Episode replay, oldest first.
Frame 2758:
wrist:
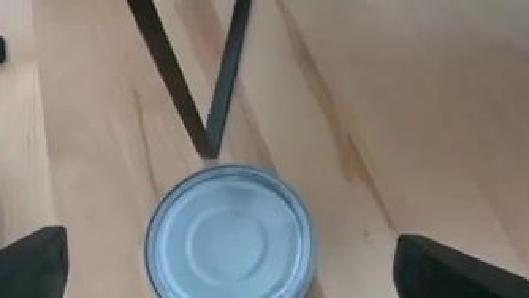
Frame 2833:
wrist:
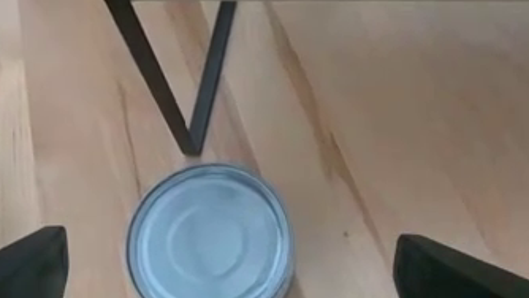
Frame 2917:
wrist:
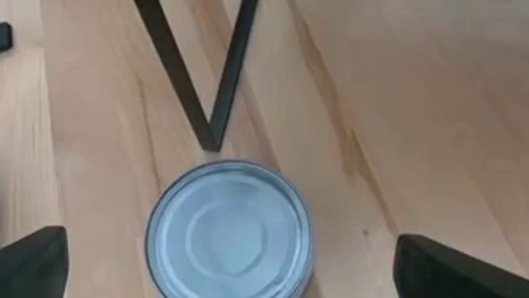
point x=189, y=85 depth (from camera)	247 mm.
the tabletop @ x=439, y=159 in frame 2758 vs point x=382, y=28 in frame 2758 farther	Point x=382, y=28 in frame 2758.
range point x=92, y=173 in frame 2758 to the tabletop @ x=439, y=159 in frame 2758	206 mm.
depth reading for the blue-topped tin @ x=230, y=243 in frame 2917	251 mm.
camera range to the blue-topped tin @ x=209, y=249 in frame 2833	253 mm.
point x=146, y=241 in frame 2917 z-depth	253 mm.
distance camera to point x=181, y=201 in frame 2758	264 mm.
